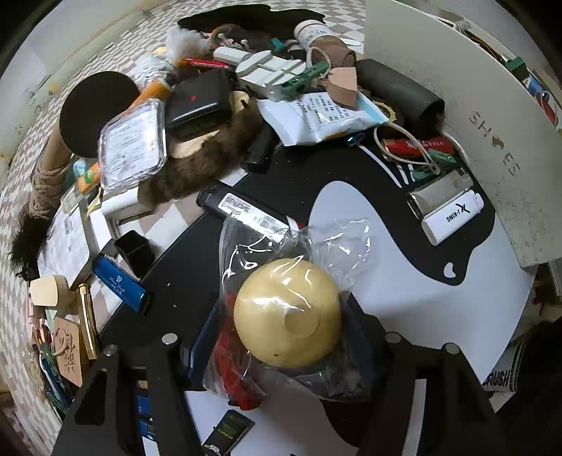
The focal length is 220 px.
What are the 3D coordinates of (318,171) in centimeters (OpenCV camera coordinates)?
(3.1, -5.3, 16.0)

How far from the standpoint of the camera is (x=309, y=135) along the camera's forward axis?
16.0 centimetres

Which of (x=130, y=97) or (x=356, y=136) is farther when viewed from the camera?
(x=130, y=97)

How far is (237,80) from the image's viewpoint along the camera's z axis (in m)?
0.189

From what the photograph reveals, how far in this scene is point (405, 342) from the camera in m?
0.065

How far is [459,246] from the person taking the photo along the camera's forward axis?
0.436ft

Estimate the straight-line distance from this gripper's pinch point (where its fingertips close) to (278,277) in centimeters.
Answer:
3.6

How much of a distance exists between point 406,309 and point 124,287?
8.55 inches

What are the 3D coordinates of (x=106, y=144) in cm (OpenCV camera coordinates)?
(-18.8, -10.4, 16.1)

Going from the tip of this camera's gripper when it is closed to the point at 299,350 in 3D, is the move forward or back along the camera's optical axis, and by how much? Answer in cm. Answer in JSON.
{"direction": "back", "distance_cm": 4.2}

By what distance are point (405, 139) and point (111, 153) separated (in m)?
0.294

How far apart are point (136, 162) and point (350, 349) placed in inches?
8.64

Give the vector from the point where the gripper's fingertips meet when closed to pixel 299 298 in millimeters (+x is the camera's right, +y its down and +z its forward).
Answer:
(10, -8, -37)

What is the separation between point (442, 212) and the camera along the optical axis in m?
0.138

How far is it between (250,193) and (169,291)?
0.323 feet

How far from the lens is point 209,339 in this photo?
0.268 feet

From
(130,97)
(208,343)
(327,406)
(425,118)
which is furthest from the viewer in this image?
(130,97)

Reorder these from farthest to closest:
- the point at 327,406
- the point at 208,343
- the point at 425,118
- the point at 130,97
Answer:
the point at 130,97
the point at 425,118
the point at 327,406
the point at 208,343

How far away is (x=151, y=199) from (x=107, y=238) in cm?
7.1

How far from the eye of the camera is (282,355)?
0.089m

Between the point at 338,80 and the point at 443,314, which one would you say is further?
the point at 338,80

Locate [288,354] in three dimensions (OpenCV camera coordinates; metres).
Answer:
(0.004, 0.052, 0.089)

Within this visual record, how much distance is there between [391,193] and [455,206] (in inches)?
2.56

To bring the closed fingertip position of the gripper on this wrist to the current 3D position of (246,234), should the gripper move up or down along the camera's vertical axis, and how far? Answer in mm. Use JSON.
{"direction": "up", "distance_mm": 38}

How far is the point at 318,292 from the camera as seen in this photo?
0.318 ft

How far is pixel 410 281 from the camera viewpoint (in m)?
0.129

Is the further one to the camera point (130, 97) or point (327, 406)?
point (130, 97)
